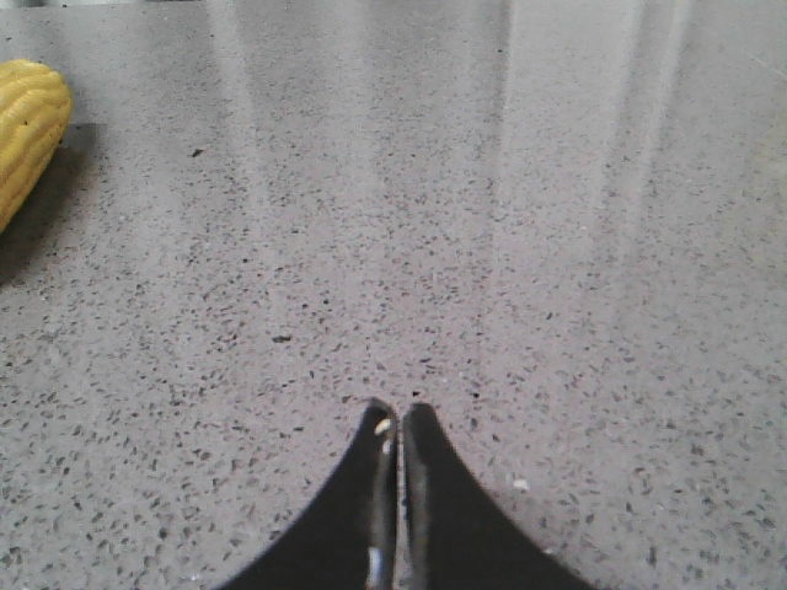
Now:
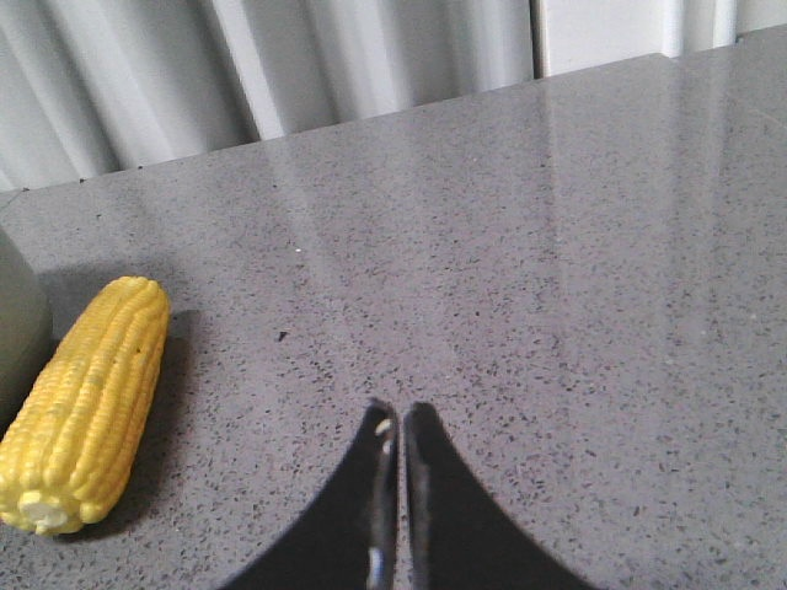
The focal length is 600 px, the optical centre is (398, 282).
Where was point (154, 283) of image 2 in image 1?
[57, 75]
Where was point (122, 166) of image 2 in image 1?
[44, 3]
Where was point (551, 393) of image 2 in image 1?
[478, 222]
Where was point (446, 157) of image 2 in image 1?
[402, 35]
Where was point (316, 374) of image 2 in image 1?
[229, 186]
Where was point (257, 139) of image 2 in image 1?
[201, 1]
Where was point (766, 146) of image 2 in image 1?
[720, 60]
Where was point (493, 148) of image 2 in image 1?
[452, 33]
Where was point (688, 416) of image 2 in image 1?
[612, 249]
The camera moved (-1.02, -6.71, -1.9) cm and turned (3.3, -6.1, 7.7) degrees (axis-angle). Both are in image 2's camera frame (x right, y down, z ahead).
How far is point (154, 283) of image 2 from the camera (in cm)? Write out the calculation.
In image 1: (57, 75)
Lens distortion: small
With the camera's turn undone = (57, 75) rotated by (-3.3, 6.1, -7.7) degrees = (121, 163)
Shift in y = 163 − 283 = -120 px
Pixels from centre = 163 − 282 = -119 px
Depth = (focal length × move down − pixels from centre × move ahead) ÷ shift = (600 × (-6.71) − (-119) × (-1.9)) ÷ (-120) = (-4026 − 226.1) ÷ (-120) = -4252.1 ÷ (-120) = 35.4 cm
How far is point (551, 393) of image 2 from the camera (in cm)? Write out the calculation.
In image 1: (478, 222)
Lens distortion: small
With the camera's turn undone = (478, 222) rotated by (-3.3, 6.1, -7.7) degrees = (537, 241)
Shift in y = 241 − 393 = -152 px
Pixels from centre = 241 − 282 = -41 px
Depth = (focal length × move down − pixels from centre × move ahead) ÷ shift = (600 × (-6.71) − (-41) × (-1.9)) ÷ (-152) = (-4026 − 77.9) ÷ (-152) = -4103.9 ÷ (-152) = 27.0 cm
